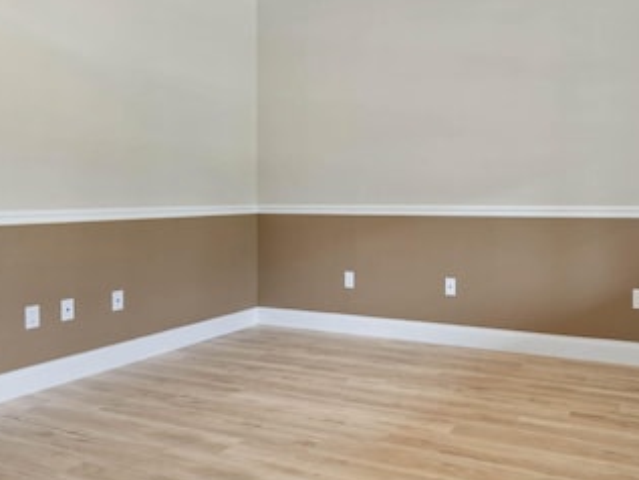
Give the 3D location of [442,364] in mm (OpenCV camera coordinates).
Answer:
(738, 721, 3390)

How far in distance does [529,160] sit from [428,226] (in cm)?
81

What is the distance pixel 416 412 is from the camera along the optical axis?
2.69m

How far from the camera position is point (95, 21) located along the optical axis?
340 centimetres

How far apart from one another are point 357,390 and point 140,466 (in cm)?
110

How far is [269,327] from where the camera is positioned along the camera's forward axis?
449 centimetres

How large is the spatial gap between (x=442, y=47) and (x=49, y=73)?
2.29m

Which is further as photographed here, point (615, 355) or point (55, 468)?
point (615, 355)

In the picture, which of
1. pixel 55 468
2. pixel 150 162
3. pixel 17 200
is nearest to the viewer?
pixel 55 468

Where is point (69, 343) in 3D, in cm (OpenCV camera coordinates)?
(-132, 55, 344)

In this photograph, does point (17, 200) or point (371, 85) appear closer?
point (17, 200)

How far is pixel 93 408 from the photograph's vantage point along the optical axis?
2.99 m

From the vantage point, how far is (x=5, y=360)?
124 inches

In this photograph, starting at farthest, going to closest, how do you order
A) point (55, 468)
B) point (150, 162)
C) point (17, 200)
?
1. point (150, 162)
2. point (17, 200)
3. point (55, 468)

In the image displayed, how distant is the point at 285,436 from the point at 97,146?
1.98m

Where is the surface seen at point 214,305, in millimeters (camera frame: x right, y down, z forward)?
(-700, 445, 4273)

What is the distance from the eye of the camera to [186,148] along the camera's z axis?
3996mm

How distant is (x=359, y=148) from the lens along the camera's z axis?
13.4 ft

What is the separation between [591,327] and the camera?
3277 mm

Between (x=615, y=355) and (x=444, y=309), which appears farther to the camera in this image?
(x=444, y=309)

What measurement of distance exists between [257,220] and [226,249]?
378mm

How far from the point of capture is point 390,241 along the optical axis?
3993 mm

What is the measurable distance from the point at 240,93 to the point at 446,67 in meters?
1.57
